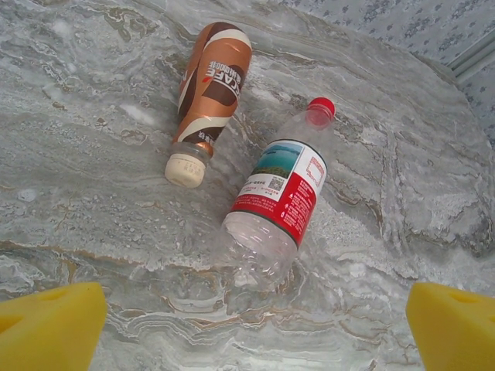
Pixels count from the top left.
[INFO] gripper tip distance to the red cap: 0.296 m
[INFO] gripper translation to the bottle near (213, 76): 0.037 m left, 0.043 m up, 0.215 m forward
